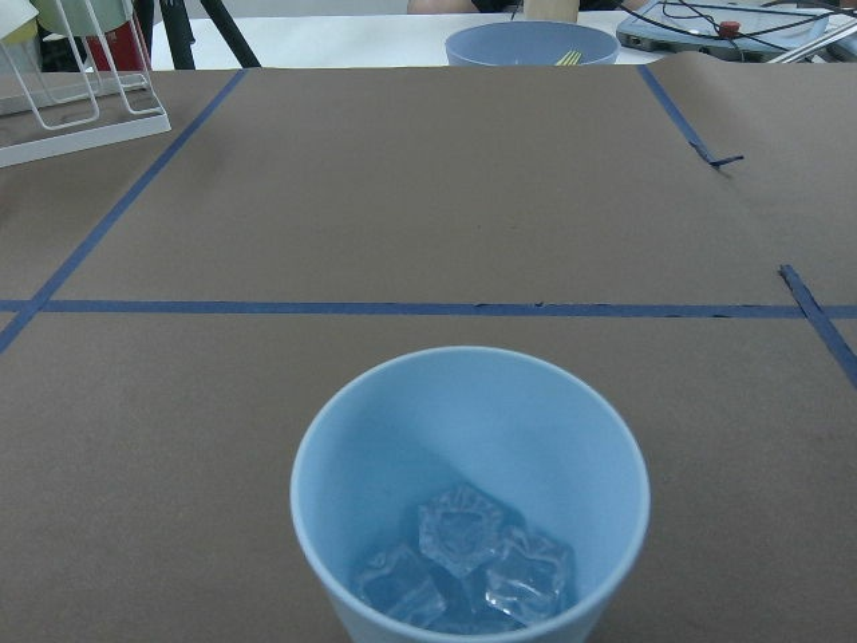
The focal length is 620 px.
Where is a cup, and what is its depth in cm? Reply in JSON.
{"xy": [498, 421], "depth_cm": 17.4}
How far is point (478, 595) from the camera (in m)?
0.17
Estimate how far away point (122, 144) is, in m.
0.50
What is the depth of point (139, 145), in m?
0.50
